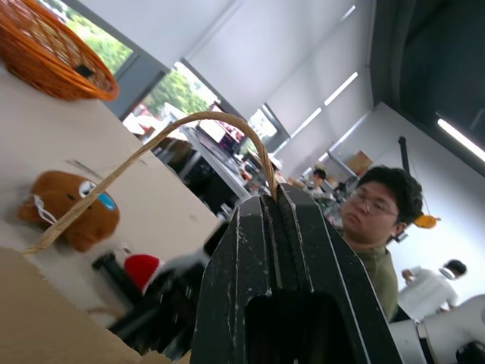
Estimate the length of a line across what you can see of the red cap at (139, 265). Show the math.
Actual size ≈ 3.0 cm
Edge pixels: (131, 279), (147, 255)
Apparent size = √((147 − 131)² + (279 − 255)²) = 29 px
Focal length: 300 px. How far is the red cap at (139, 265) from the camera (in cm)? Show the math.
Depth = focal length × actual size ÷ apparent size = 300 × 3.0 ÷ 29 = 31.0 cm
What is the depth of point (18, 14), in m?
0.555
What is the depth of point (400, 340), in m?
0.290
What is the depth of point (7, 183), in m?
0.301
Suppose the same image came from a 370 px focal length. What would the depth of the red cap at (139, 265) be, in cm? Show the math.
Depth = focal length × actual size ÷ apparent size = 370 × 3.0 ÷ 29 = 38.3 cm
